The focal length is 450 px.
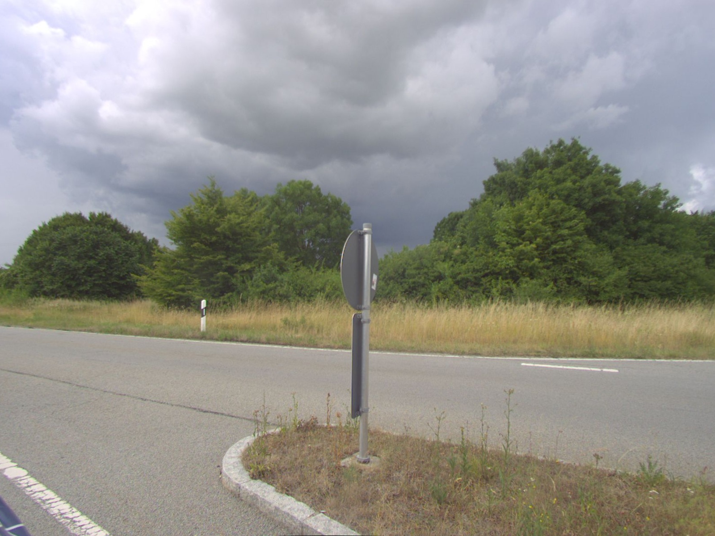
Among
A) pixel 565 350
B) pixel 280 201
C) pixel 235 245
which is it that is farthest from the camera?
pixel 280 201

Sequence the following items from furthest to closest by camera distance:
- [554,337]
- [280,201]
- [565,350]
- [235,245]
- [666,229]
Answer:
[280,201] > [666,229] > [235,245] > [554,337] > [565,350]

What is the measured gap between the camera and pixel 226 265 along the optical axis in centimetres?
2083

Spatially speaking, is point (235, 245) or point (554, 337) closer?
point (554, 337)

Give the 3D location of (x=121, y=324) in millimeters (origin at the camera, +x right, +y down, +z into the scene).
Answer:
(-8744, 2047, 16052)

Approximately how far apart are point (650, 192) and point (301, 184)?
20.6 m

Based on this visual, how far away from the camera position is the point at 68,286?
103 feet

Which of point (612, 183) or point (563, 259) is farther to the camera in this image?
point (612, 183)

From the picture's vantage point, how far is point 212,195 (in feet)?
72.2

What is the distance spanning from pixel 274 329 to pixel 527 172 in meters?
21.0

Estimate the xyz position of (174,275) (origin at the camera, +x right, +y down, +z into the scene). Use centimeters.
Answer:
(-887, 34, 2109)

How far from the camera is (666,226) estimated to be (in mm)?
25380

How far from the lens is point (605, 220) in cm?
2617

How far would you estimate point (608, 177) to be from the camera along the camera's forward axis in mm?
25787

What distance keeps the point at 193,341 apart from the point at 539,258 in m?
19.0

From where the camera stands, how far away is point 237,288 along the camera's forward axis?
66.4 ft

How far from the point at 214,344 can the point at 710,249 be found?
1279 inches

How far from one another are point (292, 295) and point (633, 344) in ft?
46.0

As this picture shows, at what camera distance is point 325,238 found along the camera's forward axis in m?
27.1

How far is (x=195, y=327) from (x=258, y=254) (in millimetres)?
9628

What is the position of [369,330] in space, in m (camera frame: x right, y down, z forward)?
(0.33, 1.83, 13.37)

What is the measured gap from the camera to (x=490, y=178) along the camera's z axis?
30.5 m

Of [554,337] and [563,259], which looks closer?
[554,337]
